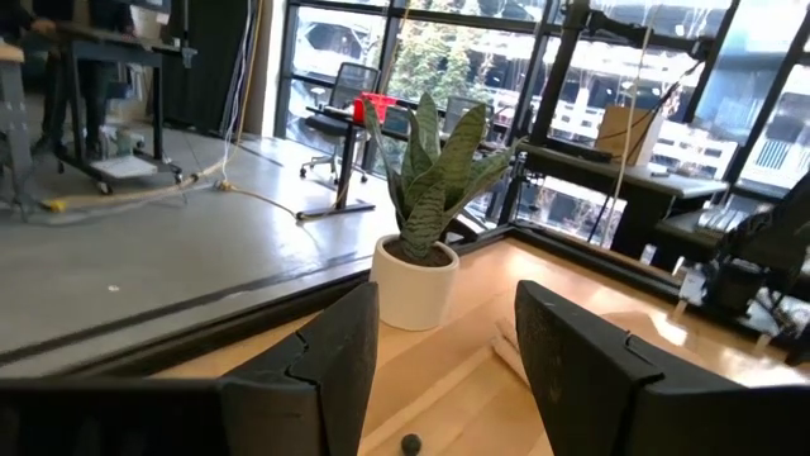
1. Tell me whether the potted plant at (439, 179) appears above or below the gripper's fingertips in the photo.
above
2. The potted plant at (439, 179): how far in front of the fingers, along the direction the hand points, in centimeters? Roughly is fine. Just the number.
31
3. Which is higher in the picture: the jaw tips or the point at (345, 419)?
the jaw tips
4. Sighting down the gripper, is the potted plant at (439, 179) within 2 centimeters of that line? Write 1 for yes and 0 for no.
0
